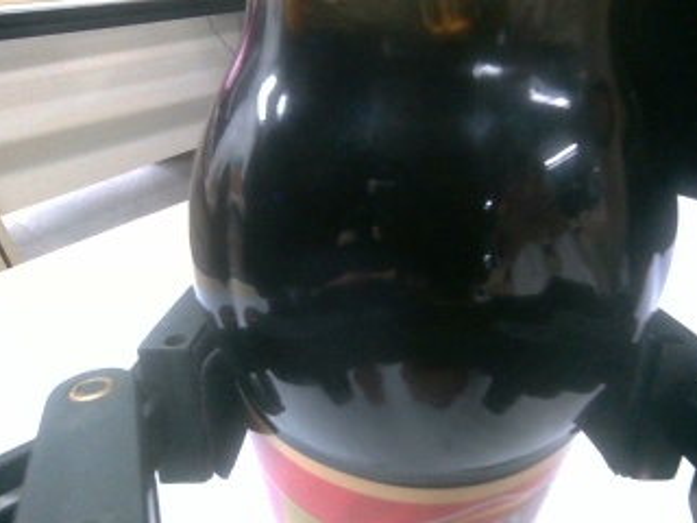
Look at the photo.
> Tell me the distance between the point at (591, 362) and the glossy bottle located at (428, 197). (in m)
0.033
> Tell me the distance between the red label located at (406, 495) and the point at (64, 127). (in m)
1.482
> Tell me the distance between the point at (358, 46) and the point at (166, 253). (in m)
0.347
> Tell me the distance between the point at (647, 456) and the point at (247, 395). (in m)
0.067
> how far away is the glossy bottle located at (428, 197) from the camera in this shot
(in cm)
5.0
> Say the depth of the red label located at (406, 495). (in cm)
7.3
